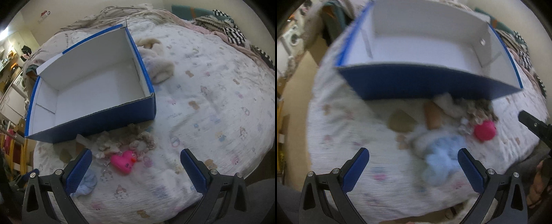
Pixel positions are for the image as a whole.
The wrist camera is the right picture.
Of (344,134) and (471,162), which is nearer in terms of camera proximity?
(471,162)

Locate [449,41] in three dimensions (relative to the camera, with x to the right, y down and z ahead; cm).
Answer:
(10.8, -22.8, 24.4)

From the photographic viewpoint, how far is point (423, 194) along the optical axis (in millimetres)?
138

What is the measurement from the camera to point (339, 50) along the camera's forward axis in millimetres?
207

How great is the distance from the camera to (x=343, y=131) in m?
0.155

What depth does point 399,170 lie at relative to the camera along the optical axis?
0.148m

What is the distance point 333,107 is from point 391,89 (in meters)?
0.128

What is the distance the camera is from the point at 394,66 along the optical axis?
92 mm

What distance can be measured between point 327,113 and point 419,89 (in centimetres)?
18.1

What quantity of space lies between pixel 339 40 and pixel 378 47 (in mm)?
185

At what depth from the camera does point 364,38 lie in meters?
0.154

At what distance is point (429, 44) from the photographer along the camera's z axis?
22.9cm

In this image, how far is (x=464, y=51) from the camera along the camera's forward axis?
0.808 feet

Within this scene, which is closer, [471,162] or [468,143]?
[471,162]

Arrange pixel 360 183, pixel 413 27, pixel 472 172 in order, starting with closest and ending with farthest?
pixel 472 172
pixel 360 183
pixel 413 27

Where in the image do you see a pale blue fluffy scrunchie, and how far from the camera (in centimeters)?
(440, 158), 15.4 centimeters

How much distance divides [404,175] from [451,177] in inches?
3.20

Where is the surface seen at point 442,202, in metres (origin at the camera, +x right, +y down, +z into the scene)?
(0.050, 0.147, 0.135)
